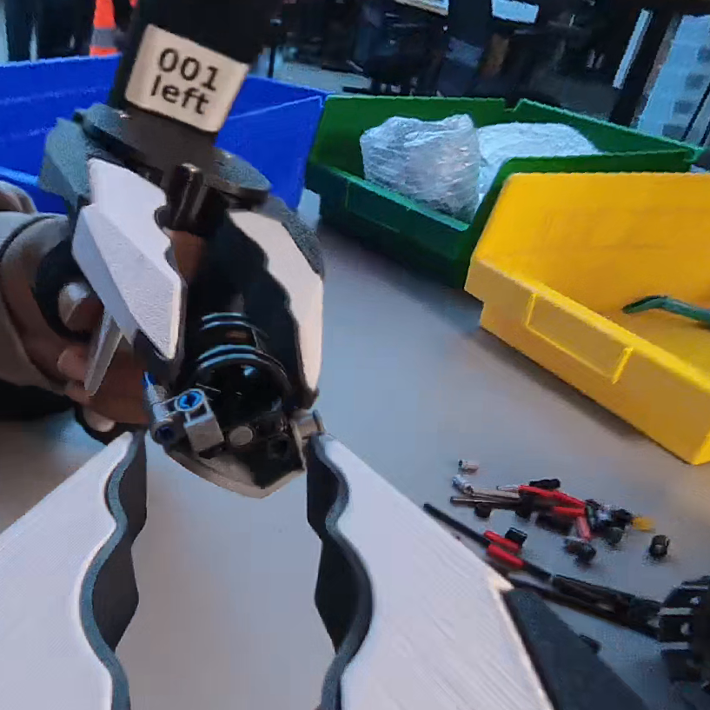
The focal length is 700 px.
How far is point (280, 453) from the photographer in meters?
0.172

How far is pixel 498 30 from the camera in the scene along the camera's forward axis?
4047mm

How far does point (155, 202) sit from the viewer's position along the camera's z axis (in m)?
0.226

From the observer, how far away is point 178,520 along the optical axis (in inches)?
11.51

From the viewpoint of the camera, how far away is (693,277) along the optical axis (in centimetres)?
67.7

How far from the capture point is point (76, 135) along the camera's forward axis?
9.75 inches

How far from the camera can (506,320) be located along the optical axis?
20.82 inches

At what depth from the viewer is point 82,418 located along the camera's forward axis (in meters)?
0.300

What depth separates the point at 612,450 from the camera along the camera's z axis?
429 mm
